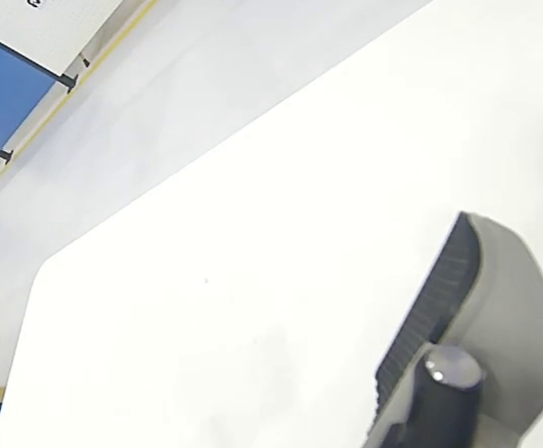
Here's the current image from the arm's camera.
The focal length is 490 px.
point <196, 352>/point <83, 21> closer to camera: point <196, 352>
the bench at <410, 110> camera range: 0.44m
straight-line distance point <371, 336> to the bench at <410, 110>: 0.19m
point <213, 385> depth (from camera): 0.46m
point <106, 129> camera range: 2.99m
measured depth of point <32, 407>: 0.68m
